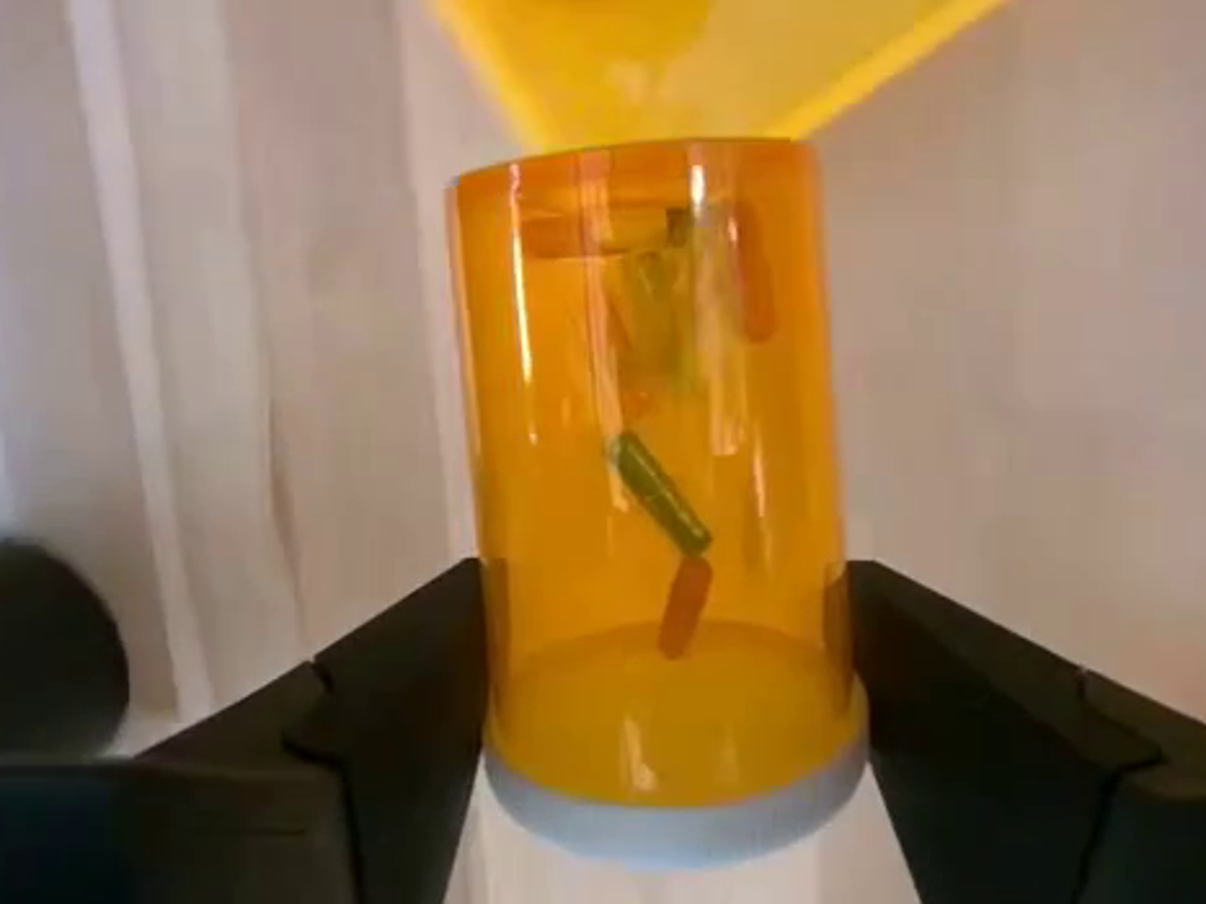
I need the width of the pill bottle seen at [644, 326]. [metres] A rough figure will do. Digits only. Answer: 0.04
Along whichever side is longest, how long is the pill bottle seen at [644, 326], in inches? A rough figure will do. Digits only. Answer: 3
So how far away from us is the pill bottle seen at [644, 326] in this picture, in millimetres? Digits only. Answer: 79
